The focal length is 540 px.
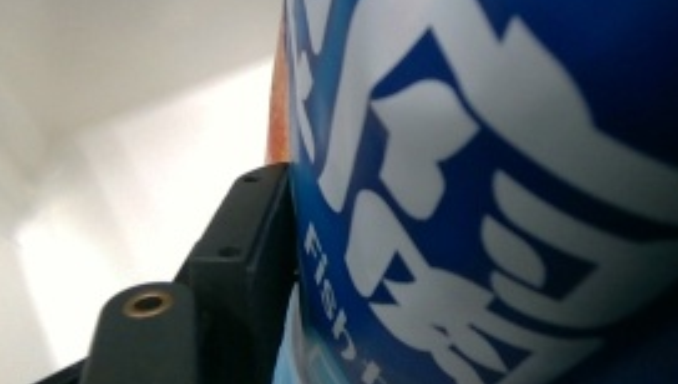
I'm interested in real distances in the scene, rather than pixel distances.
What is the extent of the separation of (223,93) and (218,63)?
0.014 m

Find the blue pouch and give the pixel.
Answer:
(534,153)

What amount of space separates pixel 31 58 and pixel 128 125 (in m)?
0.049

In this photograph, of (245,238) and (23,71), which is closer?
(245,238)

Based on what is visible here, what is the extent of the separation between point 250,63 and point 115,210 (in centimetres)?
9.0

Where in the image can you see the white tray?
(85, 118)

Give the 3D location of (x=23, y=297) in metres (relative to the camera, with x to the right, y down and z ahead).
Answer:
(-0.109, 0.036, 0.194)

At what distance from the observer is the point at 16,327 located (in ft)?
0.606

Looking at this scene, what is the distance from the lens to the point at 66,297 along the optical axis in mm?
199

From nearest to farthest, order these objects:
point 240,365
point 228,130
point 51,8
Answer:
point 240,365, point 51,8, point 228,130

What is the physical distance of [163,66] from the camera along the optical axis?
9.04 inches

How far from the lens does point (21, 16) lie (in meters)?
0.185

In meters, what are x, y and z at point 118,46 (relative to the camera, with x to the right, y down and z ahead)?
(-0.086, -0.057, 0.212)

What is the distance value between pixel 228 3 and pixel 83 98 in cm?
7.0

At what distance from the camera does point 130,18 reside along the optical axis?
0.206 m

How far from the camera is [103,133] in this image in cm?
23.5

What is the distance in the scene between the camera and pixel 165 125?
0.238 m

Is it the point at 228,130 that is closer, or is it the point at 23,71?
the point at 23,71

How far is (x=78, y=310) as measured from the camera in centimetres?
19.7
